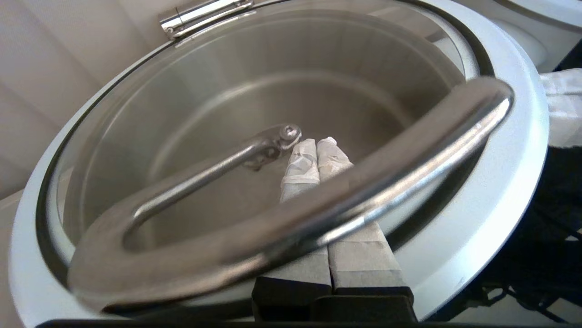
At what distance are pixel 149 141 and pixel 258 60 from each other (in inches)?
6.13

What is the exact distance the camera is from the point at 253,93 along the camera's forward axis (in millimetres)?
371

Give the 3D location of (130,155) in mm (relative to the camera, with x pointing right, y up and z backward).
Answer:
(-160, 13, -292)

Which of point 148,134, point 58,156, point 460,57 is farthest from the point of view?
point 148,134

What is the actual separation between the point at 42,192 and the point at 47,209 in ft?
0.061

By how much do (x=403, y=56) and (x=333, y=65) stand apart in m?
0.093

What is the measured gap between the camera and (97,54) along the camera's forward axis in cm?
35.2

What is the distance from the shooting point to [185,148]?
0.342 meters

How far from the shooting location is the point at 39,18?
0.307 metres

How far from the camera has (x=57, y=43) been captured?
12.89 inches

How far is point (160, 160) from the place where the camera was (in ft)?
1.066

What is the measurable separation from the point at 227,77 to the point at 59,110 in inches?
8.60

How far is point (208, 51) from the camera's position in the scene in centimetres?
34.0

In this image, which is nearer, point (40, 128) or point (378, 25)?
point (378, 25)

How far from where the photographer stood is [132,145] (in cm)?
29.6

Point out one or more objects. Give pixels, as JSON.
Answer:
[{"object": "steel bar handle", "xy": [363, 200]}]

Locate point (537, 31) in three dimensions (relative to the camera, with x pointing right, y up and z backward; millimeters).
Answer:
(222, 123, -267)

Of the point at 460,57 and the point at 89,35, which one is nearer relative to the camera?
the point at 460,57
